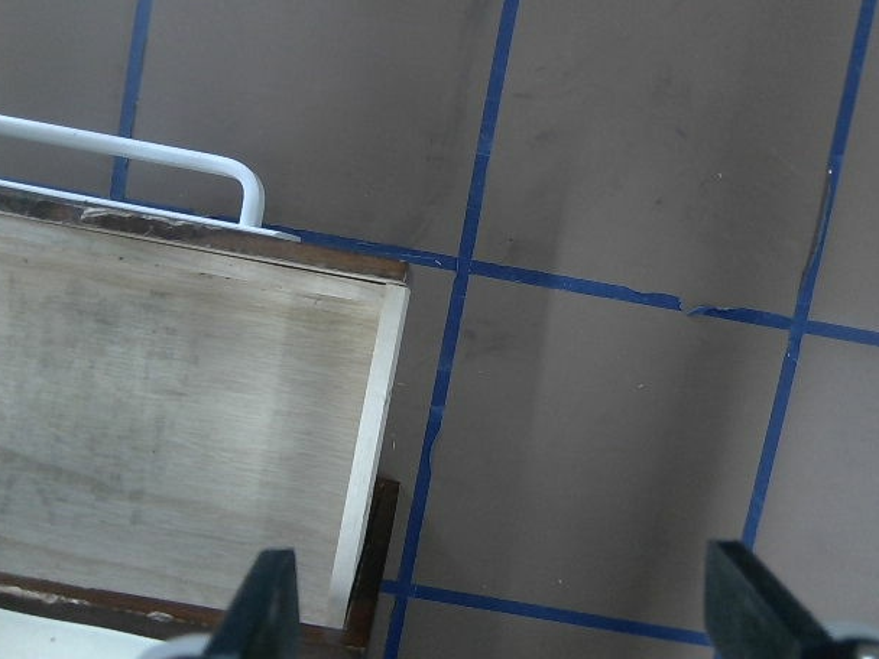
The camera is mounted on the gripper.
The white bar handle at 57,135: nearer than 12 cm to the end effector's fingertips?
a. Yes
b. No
b. No
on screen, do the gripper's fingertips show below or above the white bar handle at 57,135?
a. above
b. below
b. below
